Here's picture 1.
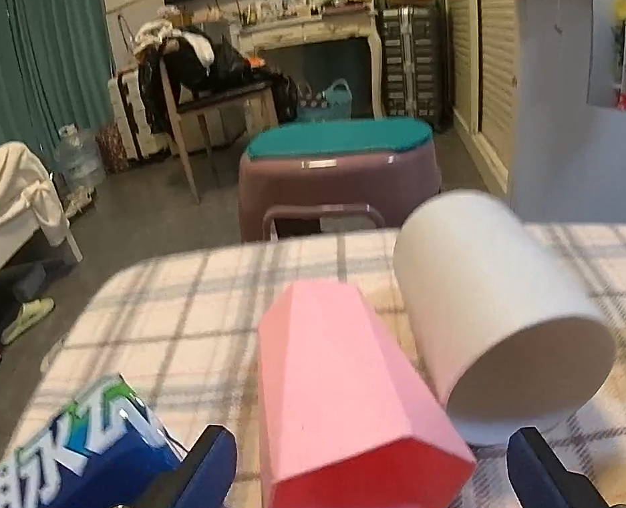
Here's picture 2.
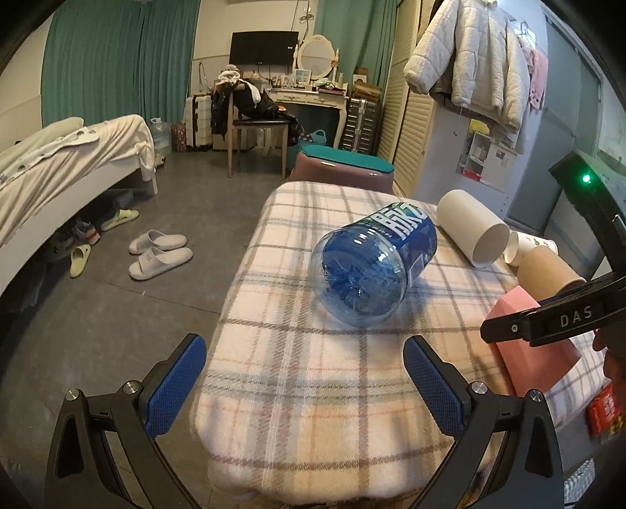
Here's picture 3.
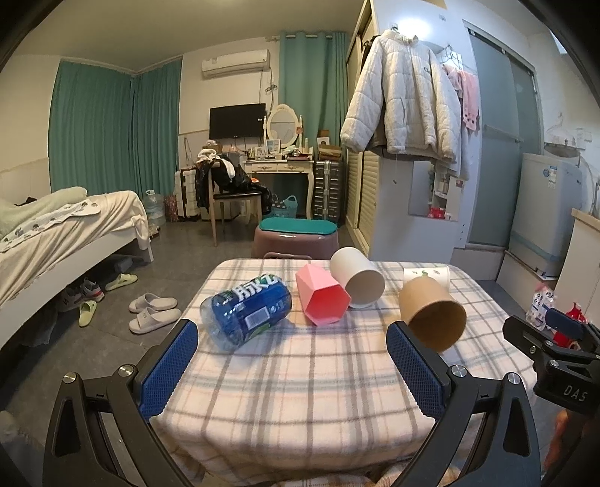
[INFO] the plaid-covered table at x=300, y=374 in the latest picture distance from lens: 0.238 metres.
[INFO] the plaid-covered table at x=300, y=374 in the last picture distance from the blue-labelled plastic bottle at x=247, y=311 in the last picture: 0.096 metres.
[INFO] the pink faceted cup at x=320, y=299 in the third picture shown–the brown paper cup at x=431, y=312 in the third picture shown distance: 0.170 metres.
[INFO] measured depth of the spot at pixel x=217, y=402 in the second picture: 0.117 metres.
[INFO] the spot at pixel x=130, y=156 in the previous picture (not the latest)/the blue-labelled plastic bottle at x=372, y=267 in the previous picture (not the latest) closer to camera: The blue-labelled plastic bottle at x=372, y=267 in the previous picture (not the latest).
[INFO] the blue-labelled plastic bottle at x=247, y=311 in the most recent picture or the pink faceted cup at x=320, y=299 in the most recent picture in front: The blue-labelled plastic bottle.
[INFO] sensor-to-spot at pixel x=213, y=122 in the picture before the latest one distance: 1.486 metres.
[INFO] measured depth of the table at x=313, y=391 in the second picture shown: 0.131 metres.
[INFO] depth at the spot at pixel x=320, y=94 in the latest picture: 2.235 metres.
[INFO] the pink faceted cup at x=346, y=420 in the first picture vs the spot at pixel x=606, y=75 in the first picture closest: The pink faceted cup at x=346, y=420 in the first picture.
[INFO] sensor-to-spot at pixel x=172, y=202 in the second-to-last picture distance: 1.326 metres.
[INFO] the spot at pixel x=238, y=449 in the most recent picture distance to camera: 0.156 metres.
